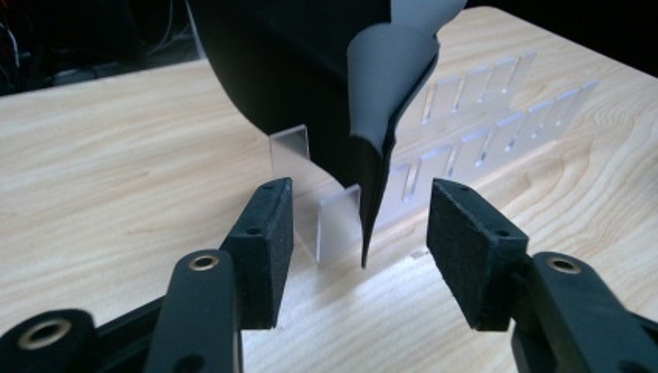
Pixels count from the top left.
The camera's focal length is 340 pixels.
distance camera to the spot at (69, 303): 211 millimeters
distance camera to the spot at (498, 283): 74 millimeters
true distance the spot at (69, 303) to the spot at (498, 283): 250 millimeters
